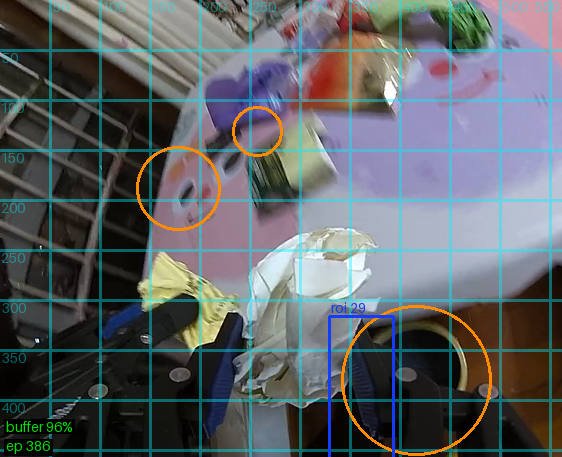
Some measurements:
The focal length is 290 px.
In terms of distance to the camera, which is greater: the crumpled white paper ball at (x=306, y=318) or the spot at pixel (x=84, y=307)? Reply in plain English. The more distant is the spot at pixel (x=84, y=307).
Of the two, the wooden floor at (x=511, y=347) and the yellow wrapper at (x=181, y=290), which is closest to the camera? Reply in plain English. Closer: the yellow wrapper
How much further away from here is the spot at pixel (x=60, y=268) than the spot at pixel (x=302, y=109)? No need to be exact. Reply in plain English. 25 cm.
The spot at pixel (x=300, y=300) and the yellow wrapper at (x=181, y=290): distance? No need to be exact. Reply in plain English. Straight line: 10 cm.
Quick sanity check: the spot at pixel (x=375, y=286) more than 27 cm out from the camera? nope
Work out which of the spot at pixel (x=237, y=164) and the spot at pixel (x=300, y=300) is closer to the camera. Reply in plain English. It's the spot at pixel (x=300, y=300).
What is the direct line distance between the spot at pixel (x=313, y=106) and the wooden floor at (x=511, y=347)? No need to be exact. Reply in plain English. Roughly 77 cm in a straight line.
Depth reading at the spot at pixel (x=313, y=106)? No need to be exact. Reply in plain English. 34 cm, roughly.
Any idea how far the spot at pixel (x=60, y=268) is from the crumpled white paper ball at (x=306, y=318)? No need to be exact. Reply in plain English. That's roughly 79 cm.
